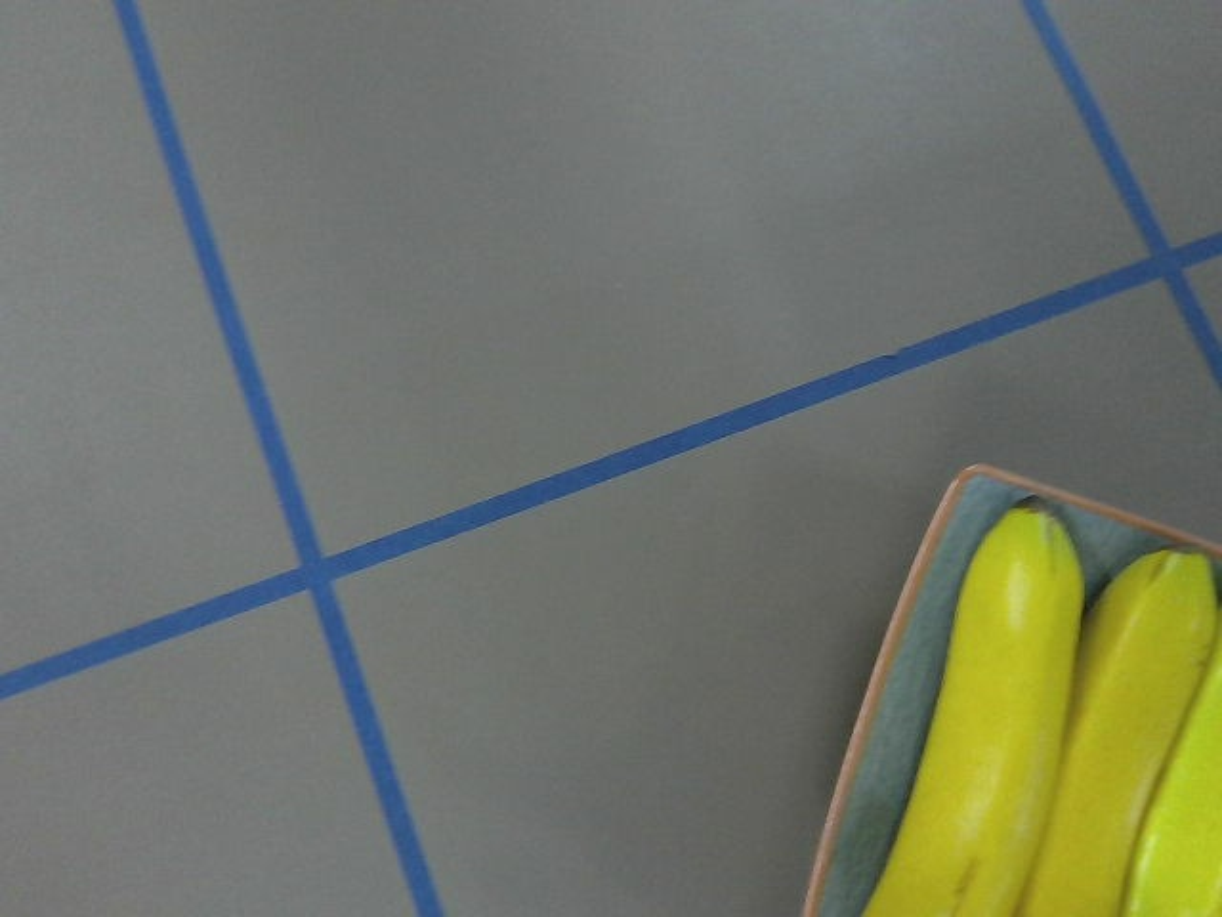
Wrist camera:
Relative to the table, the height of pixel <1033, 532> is eight centimetres.
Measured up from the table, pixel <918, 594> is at six centimetres.
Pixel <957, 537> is six centimetres above the table.
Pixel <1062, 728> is seven centimetres above the table.
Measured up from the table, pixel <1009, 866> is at seven centimetres.
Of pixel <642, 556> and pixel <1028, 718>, pixel <642, 556> is lower.
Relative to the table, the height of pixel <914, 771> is five centimetres.
